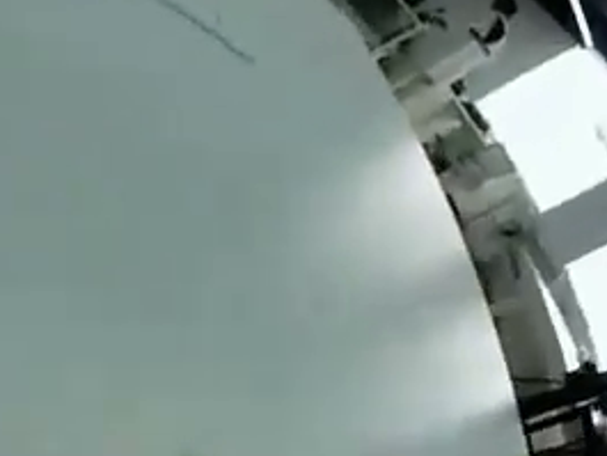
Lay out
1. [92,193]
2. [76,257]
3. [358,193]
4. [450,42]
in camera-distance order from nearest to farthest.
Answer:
1. [76,257]
2. [92,193]
3. [358,193]
4. [450,42]

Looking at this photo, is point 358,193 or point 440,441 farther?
point 358,193

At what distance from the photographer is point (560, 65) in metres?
4.918

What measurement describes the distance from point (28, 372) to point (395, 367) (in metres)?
0.233

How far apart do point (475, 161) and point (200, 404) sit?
476.6 centimetres

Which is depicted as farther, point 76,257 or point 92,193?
point 92,193

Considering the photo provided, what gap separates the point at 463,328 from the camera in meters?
0.478

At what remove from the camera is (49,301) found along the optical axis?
0.421 feet

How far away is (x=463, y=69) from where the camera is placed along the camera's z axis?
334.8cm

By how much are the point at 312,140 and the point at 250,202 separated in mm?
144

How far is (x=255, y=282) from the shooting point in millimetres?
217

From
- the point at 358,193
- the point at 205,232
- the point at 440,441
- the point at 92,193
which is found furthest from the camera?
the point at 358,193

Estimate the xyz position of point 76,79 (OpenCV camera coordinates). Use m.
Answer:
(-0.096, -0.070, 0.191)

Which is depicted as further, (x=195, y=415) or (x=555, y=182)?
(x=555, y=182)

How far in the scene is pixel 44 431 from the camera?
0.344ft

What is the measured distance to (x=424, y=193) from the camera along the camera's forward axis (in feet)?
2.070

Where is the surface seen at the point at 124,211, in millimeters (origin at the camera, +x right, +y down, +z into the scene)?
(-66, -7, 174)

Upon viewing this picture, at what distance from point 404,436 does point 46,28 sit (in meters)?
0.291

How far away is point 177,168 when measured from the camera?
0.215 metres

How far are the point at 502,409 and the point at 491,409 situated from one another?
0.175 ft

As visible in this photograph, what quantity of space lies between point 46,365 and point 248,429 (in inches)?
3.19

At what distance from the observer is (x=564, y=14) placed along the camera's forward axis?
4898 mm

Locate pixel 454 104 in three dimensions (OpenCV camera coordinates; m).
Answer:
(1.482, -1.237, 4.482)
